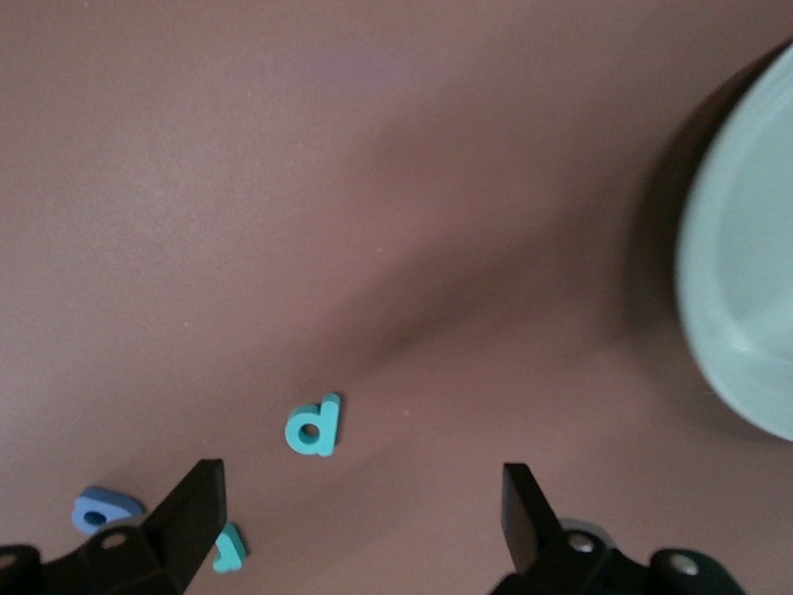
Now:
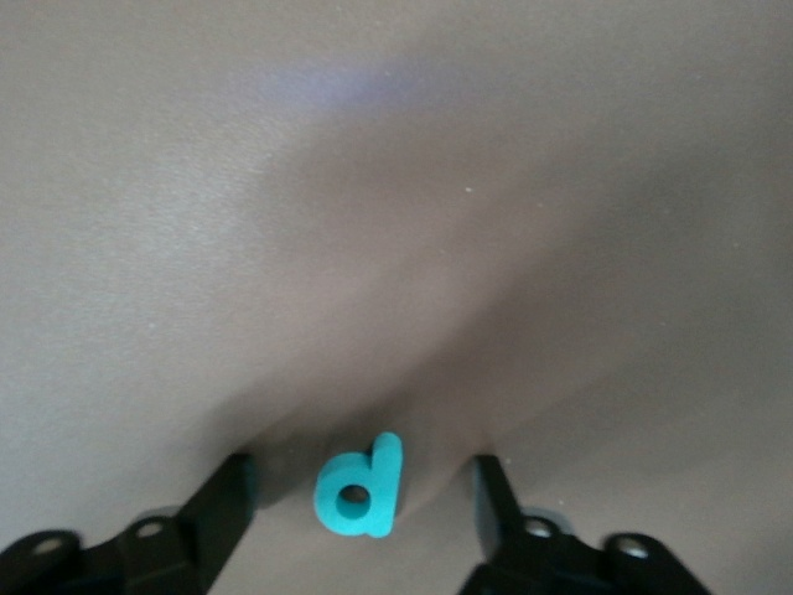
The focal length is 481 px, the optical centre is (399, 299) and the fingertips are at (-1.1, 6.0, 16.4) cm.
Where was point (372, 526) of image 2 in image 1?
[320, 449]
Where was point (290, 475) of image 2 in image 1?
[269, 412]
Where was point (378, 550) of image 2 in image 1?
[324, 464]
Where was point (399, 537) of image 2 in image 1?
[338, 457]
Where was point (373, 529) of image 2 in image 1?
[321, 451]
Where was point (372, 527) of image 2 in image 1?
[320, 450]
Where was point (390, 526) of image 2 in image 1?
[332, 450]
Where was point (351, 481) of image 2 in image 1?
[308, 421]
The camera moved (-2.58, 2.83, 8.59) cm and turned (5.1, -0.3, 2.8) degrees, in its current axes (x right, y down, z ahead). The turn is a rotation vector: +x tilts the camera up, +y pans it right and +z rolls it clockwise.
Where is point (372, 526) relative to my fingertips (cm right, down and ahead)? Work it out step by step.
Match in image 1: (320, 449)
Lens distortion: small
Corrected for the turn = (320, 449) rotated by (-5.1, 0.3, -2.8) degrees = (329, 501)
Shift in x = 329 - 372 = -43 px
Pixels from centre = 329 - 399 = -70 px
Depth = (focal length * move right - pixels from centre * move ahead) / shift = (481 * (-2.58) - (-70) * 8.59) / (-43) = (-1240.98 - (-601.3)) / (-43) = -639.68 / (-43) = 14.9 cm
Right of the camera = (x - centre x) * depth / focal length = (372 - 399) * 14.9 / 481 = -0.8 cm
Down from the camera = (y - centre y) * depth / focal length = (526 - 299) * 14.9 / 481 = 7.0 cm
Offset = (right, down, depth) - fingertips = (-0.8, 7.0, 14.9) - (-1.1, 6.0, 16.4) = (0.3, 1.0, -1.5) cm
Between the fingers? yes
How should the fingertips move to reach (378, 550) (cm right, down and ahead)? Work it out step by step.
Match in image 1: (324, 464)
Lens distortion: small
Corrected for the turn = (324, 464) rotated by (-5.1, 0.3, -2.8) degrees = (333, 517)
Shift in x = 333 - 378 = -45 px
Pixels from centre = 333 - 399 = -66 px
Depth = (focal length * move right - pixels from centre * move ahead) / shift = (481 * (-2.58) - (-66) * 8.59) / (-45) = (-1240.98 - (-566.94)) / (-45) = -674.04 / (-45) = 15.0 cm
Right of the camera = (x - centre x) * depth / focal length = (378 - 399) * 15.0 / 481 = -0.7 cm
Down from the camera = (y - centre y) * depth / focal length = (550 - 299) * 15.0 / 481 = 7.8 cm
Offset = (right, down, depth) - fingertips = (-0.7, 7.8, 15.0) - (-1.1, 6.0, 16.4) = (0.4, 1.8, -1.4) cm
Between the fingers? maybe
